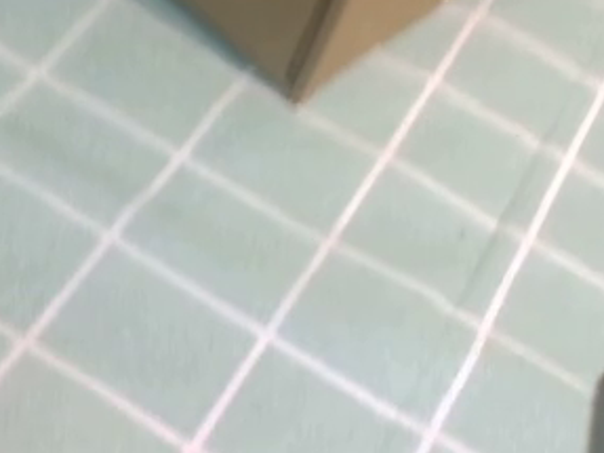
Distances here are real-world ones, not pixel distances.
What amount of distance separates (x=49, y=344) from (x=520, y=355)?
0.127m

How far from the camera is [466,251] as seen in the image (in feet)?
1.191

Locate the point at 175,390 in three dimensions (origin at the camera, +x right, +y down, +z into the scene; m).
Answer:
(-0.030, 0.040, 0.306)

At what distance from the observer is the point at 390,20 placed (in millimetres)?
389

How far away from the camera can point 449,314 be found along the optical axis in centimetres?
34.7

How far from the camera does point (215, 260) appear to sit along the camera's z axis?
1.095 feet

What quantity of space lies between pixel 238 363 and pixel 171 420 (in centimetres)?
2.5

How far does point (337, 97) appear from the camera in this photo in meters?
0.385

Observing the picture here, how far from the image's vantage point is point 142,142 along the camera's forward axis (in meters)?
0.351

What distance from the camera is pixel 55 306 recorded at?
1.016ft

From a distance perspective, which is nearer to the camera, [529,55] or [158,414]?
[158,414]

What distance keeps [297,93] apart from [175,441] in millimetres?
120

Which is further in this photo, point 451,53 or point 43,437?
point 451,53

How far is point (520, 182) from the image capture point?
1.268 ft

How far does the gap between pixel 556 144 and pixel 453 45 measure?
47 mm

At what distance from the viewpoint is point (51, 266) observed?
317 millimetres

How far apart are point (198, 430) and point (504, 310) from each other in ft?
0.324

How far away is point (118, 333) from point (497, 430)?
9.9 cm

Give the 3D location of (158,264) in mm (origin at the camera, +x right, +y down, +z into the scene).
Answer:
(-37, 10, 327)

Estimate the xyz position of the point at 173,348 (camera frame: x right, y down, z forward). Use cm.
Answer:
(-3.2, 3.0, 31.3)
